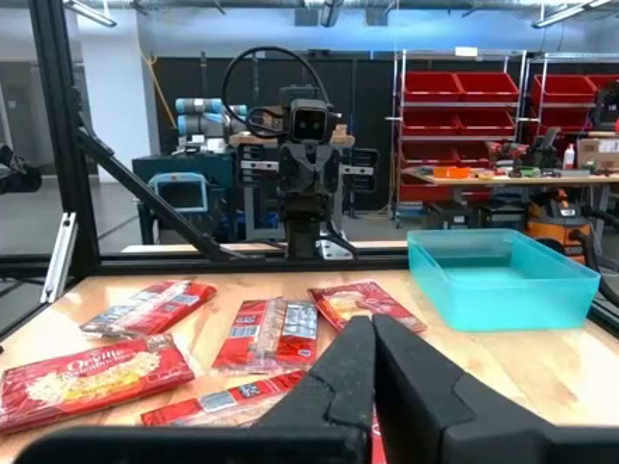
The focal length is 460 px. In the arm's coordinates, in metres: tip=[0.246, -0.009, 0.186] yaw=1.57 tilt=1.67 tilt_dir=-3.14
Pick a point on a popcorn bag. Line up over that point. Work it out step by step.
Popcorn bag: at (55, 390)
Spot straight below the gripper: below the picture
Gap right in the picture ~ -0.255 m
Gap up in the picture ~ 0.260 m
Picture right, in the arm's axes = (cos(yaw), sin(yaw)) = (cos(1.57), sin(1.57)) = (0.001, 1.000)
Picture up, in the arm's axes = (-sin(yaw), cos(yaw)) = (-1.000, 0.001)
Move = gap right * picture right + gap up * picture up = -0.255 * (0.001, 1.000) + 0.260 * (-1.000, 0.001) = (-0.260, -0.255) m
New position = tip + move = (0.246, -0.009) + (-0.260, -0.255) = (-0.014, -0.264) m
Length of the move = sqrt((-0.260)**2 + (-0.255)**2) = 0.364 m
Already lined up (within 0.02 m)? 0.364 >= 0.02, so no
